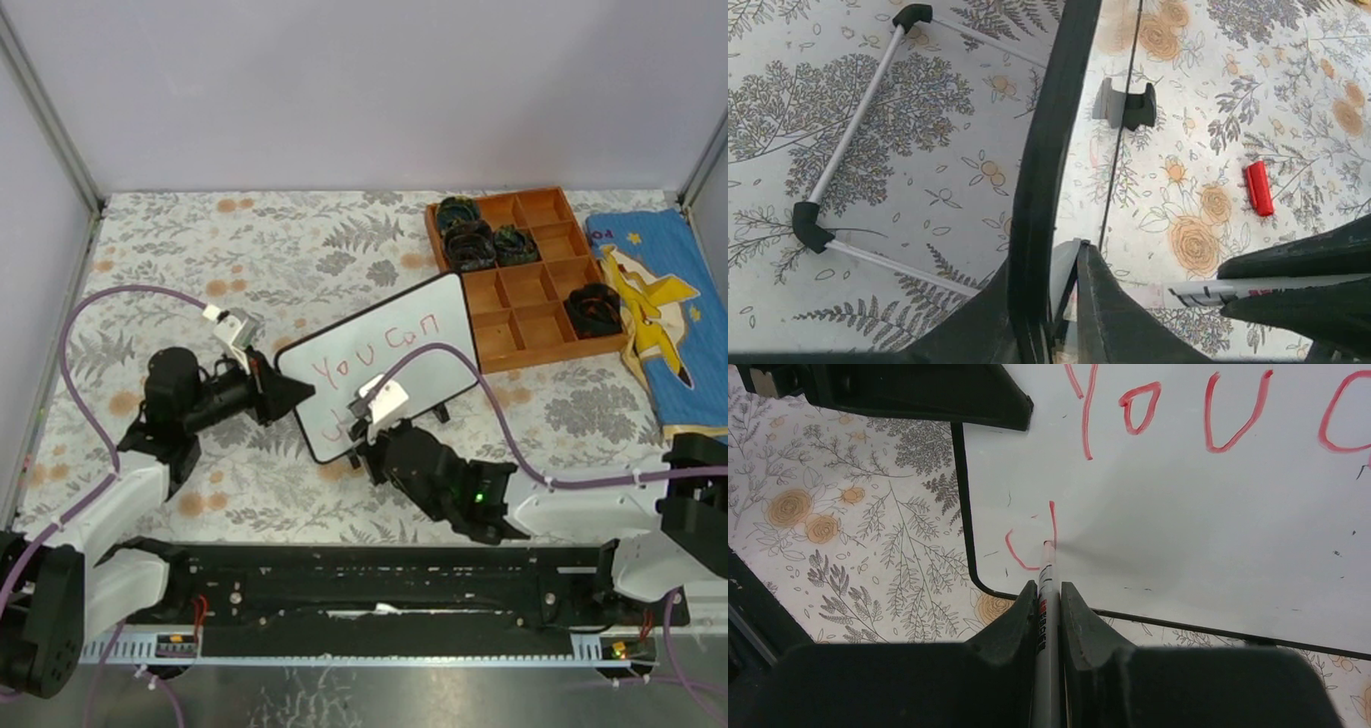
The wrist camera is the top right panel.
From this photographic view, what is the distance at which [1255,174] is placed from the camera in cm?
39.5

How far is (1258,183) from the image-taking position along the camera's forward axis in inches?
15.42

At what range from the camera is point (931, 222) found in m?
0.278

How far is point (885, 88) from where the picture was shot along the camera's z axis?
298mm

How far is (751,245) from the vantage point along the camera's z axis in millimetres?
238

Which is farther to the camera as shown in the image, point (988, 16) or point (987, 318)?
point (988, 16)

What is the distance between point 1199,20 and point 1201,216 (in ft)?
0.614

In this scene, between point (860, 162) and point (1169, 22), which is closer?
point (860, 162)

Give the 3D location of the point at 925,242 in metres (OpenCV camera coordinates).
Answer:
(-0.062, 0.031, 0.272)

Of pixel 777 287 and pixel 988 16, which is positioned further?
pixel 988 16

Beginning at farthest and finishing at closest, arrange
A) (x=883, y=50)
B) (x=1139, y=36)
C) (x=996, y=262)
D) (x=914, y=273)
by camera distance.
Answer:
(x=1139, y=36), (x=883, y=50), (x=996, y=262), (x=914, y=273)

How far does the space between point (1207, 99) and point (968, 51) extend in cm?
19.3

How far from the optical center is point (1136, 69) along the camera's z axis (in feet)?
1.295

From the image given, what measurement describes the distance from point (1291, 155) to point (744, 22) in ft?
1.285

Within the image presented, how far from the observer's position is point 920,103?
0.304m

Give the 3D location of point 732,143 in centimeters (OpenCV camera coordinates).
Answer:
(-14.6, -1.8, 25.1)

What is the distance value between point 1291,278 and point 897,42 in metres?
0.239

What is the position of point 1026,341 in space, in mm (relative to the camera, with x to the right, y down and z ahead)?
(-4, 30, 99)

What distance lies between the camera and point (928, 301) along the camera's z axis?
0.261m

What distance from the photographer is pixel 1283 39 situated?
0.505 meters

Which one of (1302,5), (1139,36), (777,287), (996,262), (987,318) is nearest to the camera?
(987,318)

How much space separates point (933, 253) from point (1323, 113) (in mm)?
388
